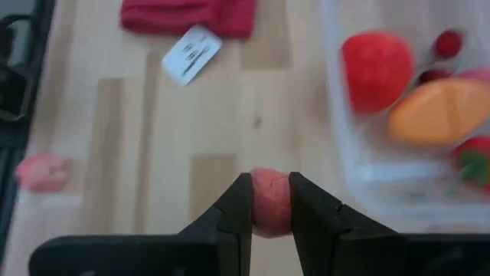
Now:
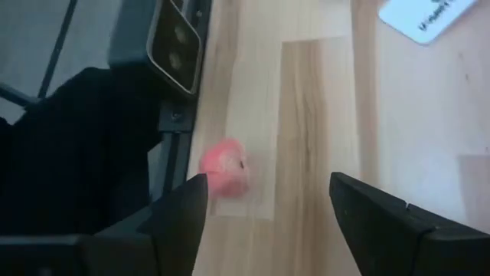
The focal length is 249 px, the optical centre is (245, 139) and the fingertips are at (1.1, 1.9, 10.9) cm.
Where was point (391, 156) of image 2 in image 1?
[157, 153]
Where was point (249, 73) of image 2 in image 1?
[73, 102]
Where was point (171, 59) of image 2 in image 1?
out of view
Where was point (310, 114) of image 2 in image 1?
[112, 130]
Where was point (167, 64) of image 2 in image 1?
out of view
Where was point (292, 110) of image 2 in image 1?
[101, 128]
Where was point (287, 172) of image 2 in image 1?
[93, 170]
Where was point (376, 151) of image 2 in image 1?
[149, 150]
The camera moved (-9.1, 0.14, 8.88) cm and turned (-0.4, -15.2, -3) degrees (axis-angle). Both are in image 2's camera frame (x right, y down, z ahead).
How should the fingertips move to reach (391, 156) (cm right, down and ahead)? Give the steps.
In image 1: (157, 153)
Lens distortion: small
Corrected for the turn = (157, 153) rotated by (0.4, 15.2, 3) degrees = (226, 148)
Shift in x = 226 - 391 = -165 px
Pixels from centre = 226 - 245 = -19 px
Depth = (focal length * move right - pixels from centre * move ahead) / shift = (249 * (-9.1) - (-19) * 8.88) / (-165) = (-2265.9 - (-168.72)) / (-165) = -2097.18 / (-165) = 12.7 cm
Right of the camera = (x - centre x) * depth / focal length = (391 - 245) * 12.7 / 249 = 7.4 cm
Down from the camera = (y - centre y) * depth / focal length = (156 - 139) * 12.7 / 249 = 0.9 cm
Offset = (right, down, depth) - fingertips = (7.4, 0.9, 12.7) - (1.1, 1.9, 10.9) = (6.3, -1.0, 1.8) cm
Between the fingers? no
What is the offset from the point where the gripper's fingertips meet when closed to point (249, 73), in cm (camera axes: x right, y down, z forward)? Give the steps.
In image 1: (73, 102)
Lens distortion: small
Corrected for the turn = (73, 102) rotated by (0.4, 15.2, 3) degrees = (159, 99)
Shift in x = 159 - 249 = -90 px
Pixels from centre = 159 - 245 = -86 px
Depth = (focal length * move right - pixels from centre * move ahead) / shift = (249 * (-9.1) - (-86) * 8.88) / (-90) = (-2265.9 - (-763.68)) / (-90) = -1502.22 / (-90) = 16.7 cm
Right of the camera = (x - centre x) * depth / focal length = (249 - 245) * 16.7 / 249 = 0.3 cm
Down from the camera = (y - centre y) * depth / focal length = (73 - 139) * 16.7 / 249 = -4.4 cm
Offset = (right, down, depth) - fingertips = (0.3, -4.4, 16.7) - (1.1, 1.9, 10.9) = (-0.8, -6.3, 5.8) cm
Between the fingers? no
